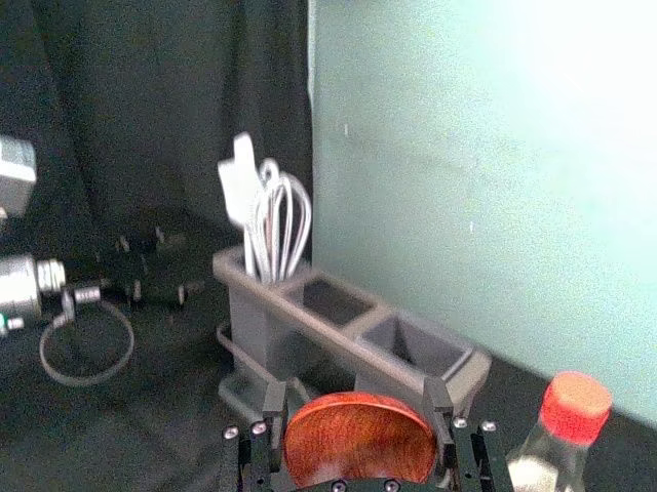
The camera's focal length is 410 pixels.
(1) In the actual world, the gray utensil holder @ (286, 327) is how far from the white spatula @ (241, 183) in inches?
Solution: 5.1
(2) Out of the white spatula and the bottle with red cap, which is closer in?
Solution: bottle with red cap
